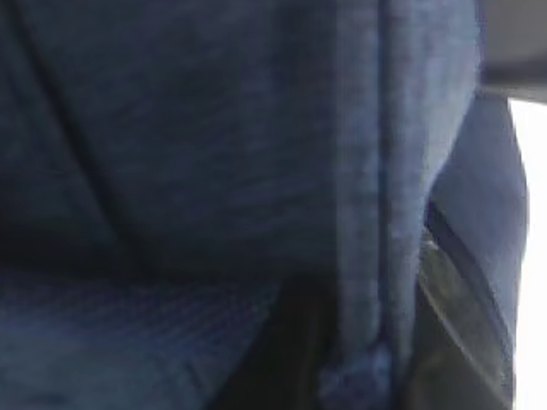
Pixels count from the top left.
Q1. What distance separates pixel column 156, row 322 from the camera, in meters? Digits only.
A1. 0.137

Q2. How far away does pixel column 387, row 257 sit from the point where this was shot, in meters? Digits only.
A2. 0.099

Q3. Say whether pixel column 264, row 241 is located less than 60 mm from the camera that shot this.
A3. no

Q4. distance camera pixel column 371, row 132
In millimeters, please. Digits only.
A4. 99

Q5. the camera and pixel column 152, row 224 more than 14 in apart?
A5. no

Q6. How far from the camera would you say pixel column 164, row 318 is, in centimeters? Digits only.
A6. 13.7

